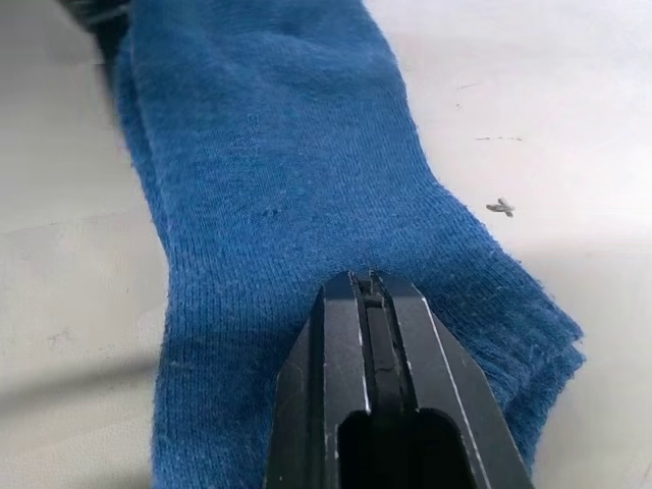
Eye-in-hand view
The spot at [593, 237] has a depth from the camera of 12.4 centimetres.
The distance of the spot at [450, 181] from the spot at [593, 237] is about 4.7 centimetres.
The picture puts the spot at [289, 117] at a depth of 11.9 centimetres.
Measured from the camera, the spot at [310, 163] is 11.4 centimetres away.
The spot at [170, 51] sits 11.9 centimetres from the camera.
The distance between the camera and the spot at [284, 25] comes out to 13.6 centimetres.
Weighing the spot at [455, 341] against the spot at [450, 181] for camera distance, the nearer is the spot at [455, 341].
